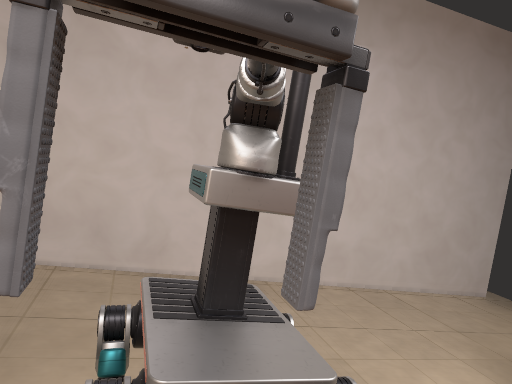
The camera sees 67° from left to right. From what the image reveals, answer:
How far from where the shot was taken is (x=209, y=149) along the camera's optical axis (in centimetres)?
339.1

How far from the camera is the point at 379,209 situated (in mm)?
3987

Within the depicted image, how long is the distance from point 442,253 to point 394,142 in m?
1.400

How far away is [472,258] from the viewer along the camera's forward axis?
14.554ft

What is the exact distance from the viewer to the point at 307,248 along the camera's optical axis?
201 mm

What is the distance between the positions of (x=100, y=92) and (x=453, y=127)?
3541 millimetres

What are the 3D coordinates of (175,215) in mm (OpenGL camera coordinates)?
(-700, -204, -3360)

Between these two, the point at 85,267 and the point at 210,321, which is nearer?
the point at 210,321

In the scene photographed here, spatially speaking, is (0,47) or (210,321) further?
(0,47)

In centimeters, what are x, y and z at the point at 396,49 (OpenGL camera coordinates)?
(140.2, 142.2, -385.7)

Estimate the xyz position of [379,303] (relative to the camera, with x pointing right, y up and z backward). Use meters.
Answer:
(1.144, -1.033, -3.581)

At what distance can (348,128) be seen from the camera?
0.658ft

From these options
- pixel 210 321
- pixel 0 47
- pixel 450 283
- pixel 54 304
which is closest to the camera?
pixel 210 321

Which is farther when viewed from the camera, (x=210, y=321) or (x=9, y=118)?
(x=210, y=321)

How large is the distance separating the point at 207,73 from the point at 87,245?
175.3 cm

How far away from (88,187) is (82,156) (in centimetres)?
25.2

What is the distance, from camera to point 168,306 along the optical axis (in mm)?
922

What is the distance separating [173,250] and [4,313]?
1409 millimetres

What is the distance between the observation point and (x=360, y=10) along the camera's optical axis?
3.695 m

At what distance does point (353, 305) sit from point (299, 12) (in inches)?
137.41

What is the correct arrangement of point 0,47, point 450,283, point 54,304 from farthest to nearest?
1. point 450,283
2. point 0,47
3. point 54,304

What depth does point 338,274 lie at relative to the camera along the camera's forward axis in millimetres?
3918

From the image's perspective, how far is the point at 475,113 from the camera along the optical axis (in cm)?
423.8
